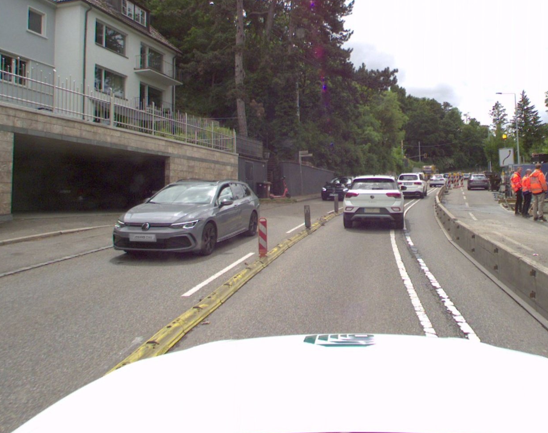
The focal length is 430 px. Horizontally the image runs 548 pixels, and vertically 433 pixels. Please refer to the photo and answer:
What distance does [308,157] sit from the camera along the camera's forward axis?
34445 millimetres

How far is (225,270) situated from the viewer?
23.7 feet

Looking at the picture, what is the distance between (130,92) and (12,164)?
20.7 metres

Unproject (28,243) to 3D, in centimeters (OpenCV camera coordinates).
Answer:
(-514, 50, 1019)

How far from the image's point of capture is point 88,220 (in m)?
13.3

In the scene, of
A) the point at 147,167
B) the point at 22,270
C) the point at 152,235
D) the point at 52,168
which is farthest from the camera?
the point at 147,167

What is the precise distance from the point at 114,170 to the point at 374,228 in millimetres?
18177

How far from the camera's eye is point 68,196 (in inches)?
779

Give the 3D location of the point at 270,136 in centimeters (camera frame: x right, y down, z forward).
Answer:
(-11, -670, 3600)

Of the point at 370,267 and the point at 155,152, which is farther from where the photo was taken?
the point at 155,152

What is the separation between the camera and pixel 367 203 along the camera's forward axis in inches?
454

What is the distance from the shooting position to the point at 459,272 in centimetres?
656

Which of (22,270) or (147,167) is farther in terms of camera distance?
(147,167)

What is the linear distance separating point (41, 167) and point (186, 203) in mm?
15363

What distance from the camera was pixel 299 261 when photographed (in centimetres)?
791

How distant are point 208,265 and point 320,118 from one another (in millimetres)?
32056

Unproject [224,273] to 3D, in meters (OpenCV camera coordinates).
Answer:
(-0.70, 0.86, 7.00)

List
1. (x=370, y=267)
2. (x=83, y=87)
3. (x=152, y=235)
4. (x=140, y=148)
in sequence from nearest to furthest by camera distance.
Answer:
(x=370, y=267), (x=152, y=235), (x=140, y=148), (x=83, y=87)

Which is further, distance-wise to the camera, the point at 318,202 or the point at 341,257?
the point at 318,202

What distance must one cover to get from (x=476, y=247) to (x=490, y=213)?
10.2 m

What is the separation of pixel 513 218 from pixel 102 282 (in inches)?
515

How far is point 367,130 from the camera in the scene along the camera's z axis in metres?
50.4

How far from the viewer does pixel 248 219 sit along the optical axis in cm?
1095
